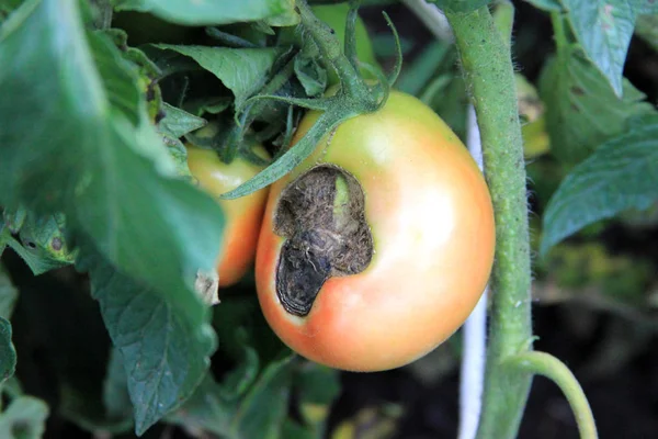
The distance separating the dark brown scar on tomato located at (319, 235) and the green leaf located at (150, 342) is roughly 0.053 meters.
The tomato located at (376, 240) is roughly 0.071 meters across.
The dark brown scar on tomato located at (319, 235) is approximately 0.027 meters in width.
